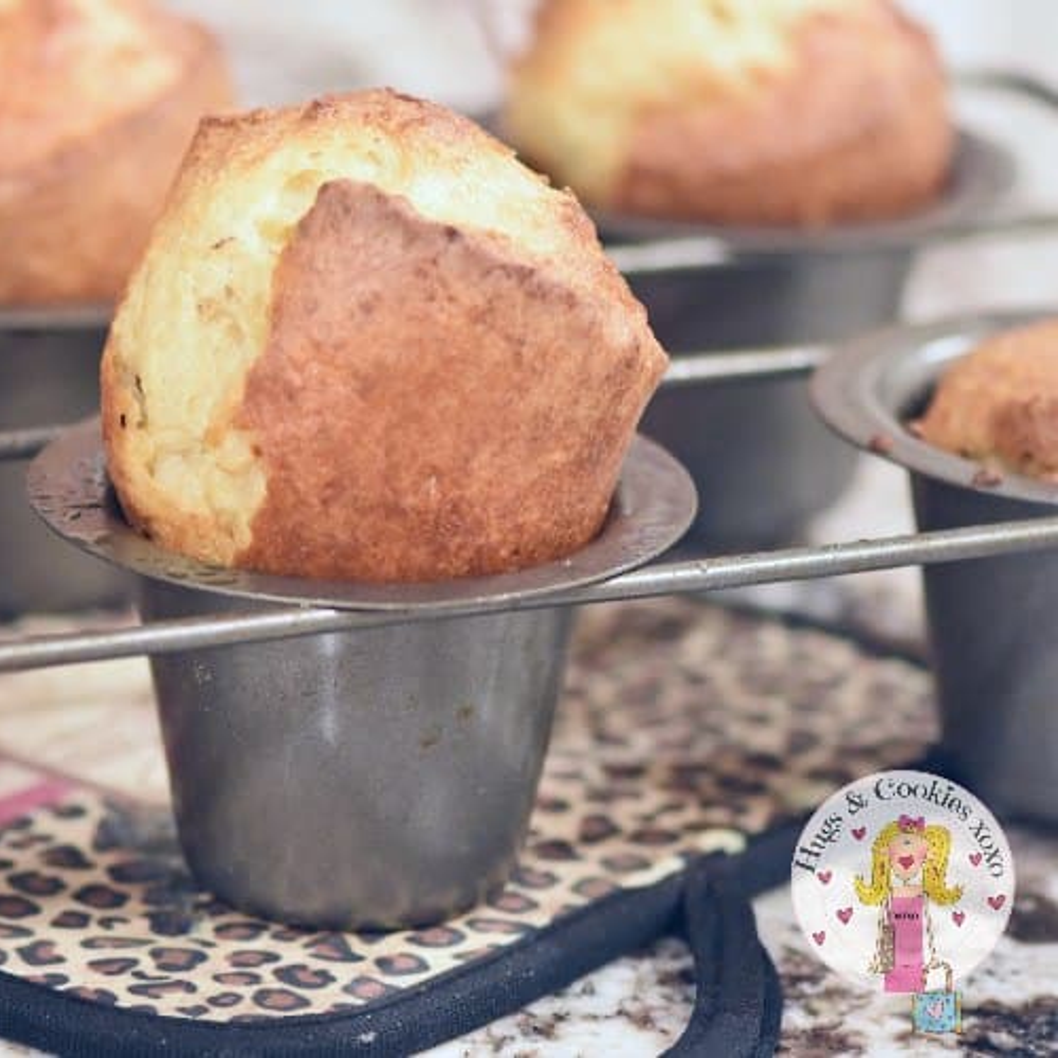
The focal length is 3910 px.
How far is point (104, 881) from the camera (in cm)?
62.1
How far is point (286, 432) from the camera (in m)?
0.568
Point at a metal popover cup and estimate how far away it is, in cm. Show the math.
Position in the image: (360, 709)
Edges: (163, 716), (557, 697)
Apparent size = √((557 − 163)² + (716 − 697)²) = 394 px
Actual size ≈ 6.0 cm
Depth = focal length × actual size ÷ apparent size = 3910 × 6.0 ÷ 394 = 59.5 cm
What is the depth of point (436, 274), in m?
0.565
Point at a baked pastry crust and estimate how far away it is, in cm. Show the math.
Position in the image: (373, 352)
Edges: (115, 331), (657, 377)
Apparent size = √((657 − 115)² + (377 − 331)²) = 544 px
Actual size ≈ 8.0 cm
Depth = focal length × actual size ÷ apparent size = 3910 × 8.0 ÷ 544 = 57.5 cm
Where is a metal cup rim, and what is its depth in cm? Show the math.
Position in the image: (123, 546)
Edges: (34, 508), (669, 546)
Apparent size = √((669 − 34)² + (546 − 508)²) = 636 px
Actual size ≈ 9.6 cm
Depth = focal length × actual size ÷ apparent size = 3910 × 9.6 ÷ 636 = 59.0 cm
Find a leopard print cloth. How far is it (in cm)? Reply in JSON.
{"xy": [163, 938], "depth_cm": 60.1}
